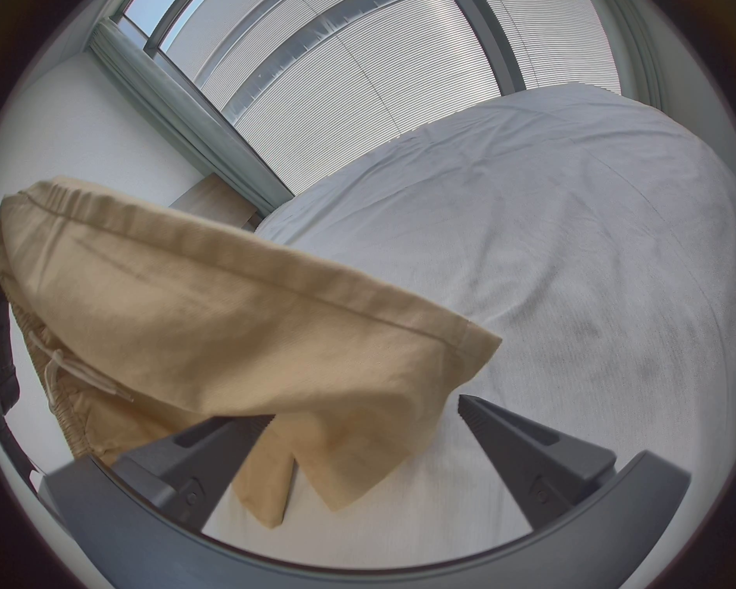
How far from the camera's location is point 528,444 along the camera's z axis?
0.141 ft

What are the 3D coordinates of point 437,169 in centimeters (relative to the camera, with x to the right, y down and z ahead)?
(13.9, -24.9, 35.3)

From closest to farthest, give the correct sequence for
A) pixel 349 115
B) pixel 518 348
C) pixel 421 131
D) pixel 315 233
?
pixel 518 348
pixel 315 233
pixel 421 131
pixel 349 115

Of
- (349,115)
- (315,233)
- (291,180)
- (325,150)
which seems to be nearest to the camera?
(315,233)

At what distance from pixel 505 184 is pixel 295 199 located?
1.078 m

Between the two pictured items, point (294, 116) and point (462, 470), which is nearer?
point (462, 470)

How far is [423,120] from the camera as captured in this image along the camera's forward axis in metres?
0.796

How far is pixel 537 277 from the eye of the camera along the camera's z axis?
0.473ft

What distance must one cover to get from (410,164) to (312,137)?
0.814m

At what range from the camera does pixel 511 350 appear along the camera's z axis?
0.422 ft

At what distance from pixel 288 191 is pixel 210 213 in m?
0.483

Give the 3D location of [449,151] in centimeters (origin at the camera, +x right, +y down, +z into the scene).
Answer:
(18.6, -32.3, 38.0)

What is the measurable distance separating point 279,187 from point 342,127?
1.672ft

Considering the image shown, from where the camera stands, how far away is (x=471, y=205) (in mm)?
241

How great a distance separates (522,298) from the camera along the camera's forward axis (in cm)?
14.3

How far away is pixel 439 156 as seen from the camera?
38.8 centimetres

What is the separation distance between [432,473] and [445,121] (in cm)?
92.9

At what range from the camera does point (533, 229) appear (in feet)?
0.556

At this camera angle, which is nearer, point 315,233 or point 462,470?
point 462,470

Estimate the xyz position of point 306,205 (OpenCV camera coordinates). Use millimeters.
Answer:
(-248, -363, 761)

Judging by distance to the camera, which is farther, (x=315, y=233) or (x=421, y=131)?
(x=421, y=131)

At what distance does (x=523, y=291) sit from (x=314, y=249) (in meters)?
0.391

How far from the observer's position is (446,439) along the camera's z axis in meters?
0.120
